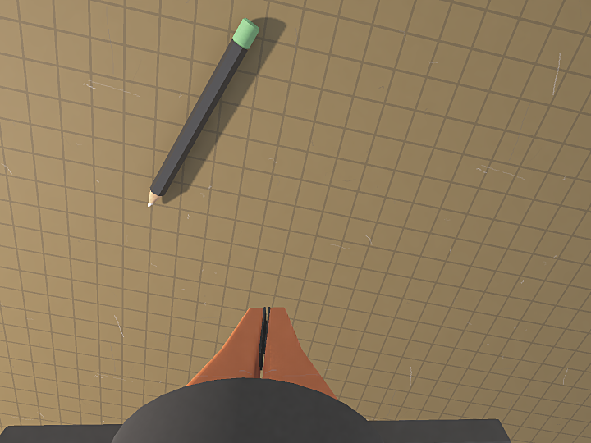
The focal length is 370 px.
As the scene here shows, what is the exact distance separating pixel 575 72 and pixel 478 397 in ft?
0.76

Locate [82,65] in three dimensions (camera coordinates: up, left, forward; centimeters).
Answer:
(7.8, 10.7, 18.7)

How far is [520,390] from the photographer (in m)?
0.28

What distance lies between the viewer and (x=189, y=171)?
210 mm

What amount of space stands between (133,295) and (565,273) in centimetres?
27.9

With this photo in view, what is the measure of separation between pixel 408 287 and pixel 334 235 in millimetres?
62

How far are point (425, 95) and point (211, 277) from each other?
165mm

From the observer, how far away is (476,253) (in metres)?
0.23

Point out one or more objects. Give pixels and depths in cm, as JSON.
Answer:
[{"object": "pencil", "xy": [203, 107], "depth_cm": 18.7}]

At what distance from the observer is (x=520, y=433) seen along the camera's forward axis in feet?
0.99

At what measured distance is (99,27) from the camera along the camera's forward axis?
180mm

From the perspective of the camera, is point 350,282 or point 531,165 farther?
point 350,282

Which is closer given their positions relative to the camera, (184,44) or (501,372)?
(184,44)

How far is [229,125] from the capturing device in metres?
0.20

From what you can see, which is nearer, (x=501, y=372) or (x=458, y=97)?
(x=458, y=97)

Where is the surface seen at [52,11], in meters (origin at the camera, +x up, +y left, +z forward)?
(0.100, 0.115, 0.177)

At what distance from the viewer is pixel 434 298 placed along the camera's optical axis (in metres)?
0.24

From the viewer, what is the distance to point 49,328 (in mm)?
263
